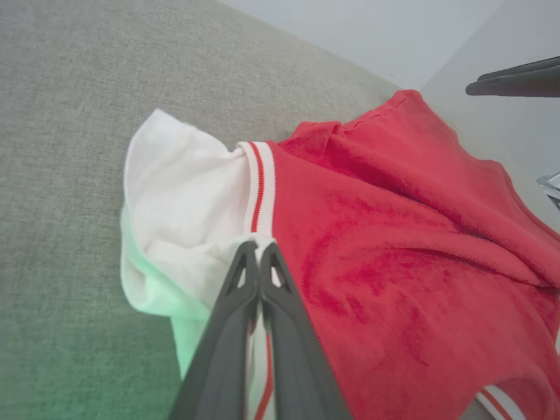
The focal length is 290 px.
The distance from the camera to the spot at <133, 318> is 10.3 cm.
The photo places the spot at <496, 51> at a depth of 71.2 cm.
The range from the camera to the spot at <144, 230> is 10.8 cm.
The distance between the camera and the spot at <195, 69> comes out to 18.2 cm.
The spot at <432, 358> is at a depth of 15.3 cm.
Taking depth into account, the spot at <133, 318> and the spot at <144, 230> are 3.3 cm apart.
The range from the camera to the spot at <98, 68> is 14.7 cm.
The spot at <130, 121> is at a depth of 13.9 cm.
